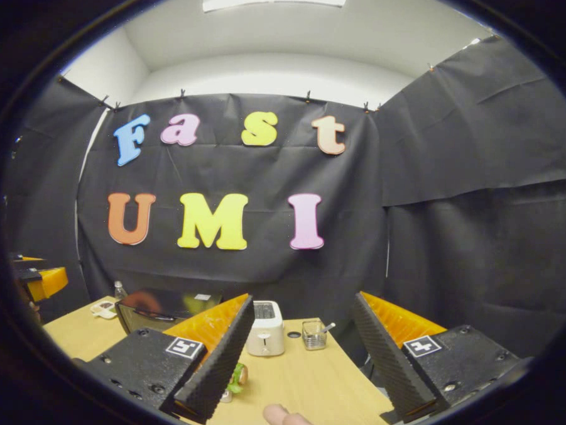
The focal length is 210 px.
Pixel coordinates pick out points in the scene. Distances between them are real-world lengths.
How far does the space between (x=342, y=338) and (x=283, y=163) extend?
116.9cm

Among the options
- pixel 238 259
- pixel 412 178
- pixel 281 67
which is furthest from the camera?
pixel 281 67

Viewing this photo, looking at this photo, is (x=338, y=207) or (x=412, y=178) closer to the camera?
(x=412, y=178)

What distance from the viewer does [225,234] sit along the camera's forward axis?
3.175ft

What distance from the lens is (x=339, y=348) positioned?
1.818 feet

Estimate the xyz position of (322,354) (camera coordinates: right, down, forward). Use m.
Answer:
(0.128, 0.557, 0.526)

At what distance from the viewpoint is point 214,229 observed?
96.3 centimetres

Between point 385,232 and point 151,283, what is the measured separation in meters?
1.28

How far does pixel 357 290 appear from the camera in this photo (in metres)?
0.94

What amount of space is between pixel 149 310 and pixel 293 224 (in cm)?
76.9

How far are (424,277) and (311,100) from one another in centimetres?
125.4

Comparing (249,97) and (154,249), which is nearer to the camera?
(154,249)

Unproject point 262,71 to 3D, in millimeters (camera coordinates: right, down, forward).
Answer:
(-165, -1139, 1107)

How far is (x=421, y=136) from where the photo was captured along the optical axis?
68.4cm

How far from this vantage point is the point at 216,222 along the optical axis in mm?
968

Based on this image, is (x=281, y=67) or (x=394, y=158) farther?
(x=281, y=67)

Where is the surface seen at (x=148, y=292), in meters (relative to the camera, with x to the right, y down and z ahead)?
(-0.538, 0.346, 0.607)

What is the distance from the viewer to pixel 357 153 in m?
1.02

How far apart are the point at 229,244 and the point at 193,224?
21.9 cm

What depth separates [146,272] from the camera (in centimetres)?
82.8

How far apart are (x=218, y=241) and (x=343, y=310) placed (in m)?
0.78

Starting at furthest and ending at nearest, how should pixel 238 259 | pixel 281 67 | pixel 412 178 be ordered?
pixel 281 67 > pixel 238 259 > pixel 412 178

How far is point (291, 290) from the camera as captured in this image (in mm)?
957
